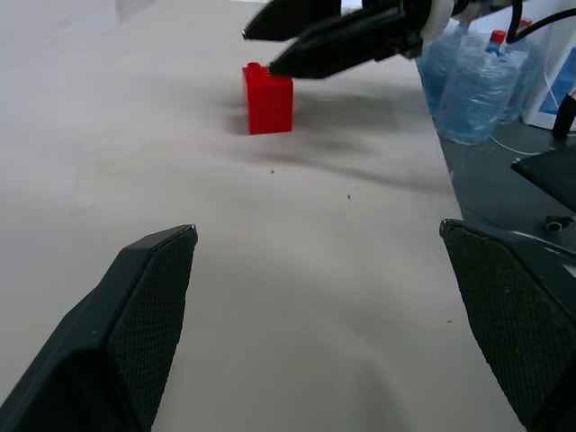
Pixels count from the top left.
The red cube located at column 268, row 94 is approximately 1.2 in in width.
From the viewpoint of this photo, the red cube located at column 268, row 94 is 9.0 in away.
